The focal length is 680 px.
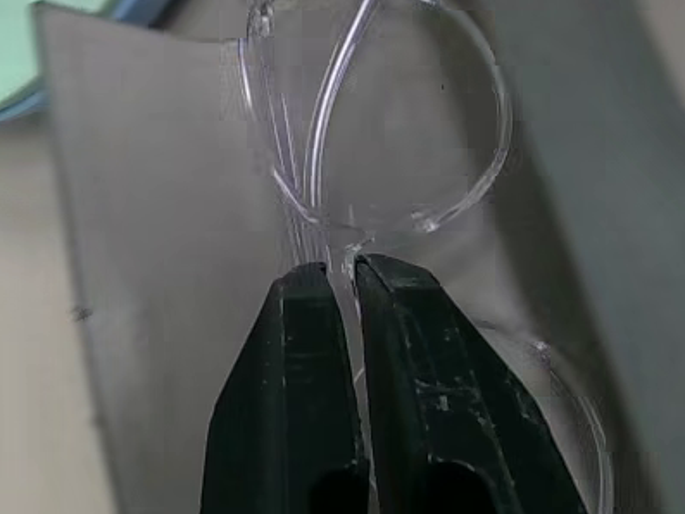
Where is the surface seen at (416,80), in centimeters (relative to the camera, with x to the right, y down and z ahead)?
(1.3, -3.3, 12.5)

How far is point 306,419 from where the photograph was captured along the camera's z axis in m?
0.067

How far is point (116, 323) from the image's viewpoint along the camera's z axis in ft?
0.365

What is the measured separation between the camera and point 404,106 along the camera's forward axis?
0.126 m

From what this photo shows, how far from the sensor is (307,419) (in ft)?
0.219

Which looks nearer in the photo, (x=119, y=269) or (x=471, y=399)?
(x=471, y=399)

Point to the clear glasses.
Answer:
[413, 119]

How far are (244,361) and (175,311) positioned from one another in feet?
0.156

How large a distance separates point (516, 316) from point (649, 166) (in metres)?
0.033

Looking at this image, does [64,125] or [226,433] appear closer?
[226,433]

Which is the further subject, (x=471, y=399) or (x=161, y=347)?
(x=161, y=347)

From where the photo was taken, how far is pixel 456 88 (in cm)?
12.1

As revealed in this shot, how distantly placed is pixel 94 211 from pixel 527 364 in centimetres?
7.7

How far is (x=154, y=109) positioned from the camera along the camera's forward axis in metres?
0.128

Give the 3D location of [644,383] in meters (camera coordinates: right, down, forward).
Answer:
(0.039, 0.016, 0.093)

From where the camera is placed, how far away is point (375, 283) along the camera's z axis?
0.299 ft

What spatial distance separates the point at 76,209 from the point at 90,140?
0.046ft

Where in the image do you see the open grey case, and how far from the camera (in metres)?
[156,309], 0.115 metres

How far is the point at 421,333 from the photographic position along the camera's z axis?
0.079m
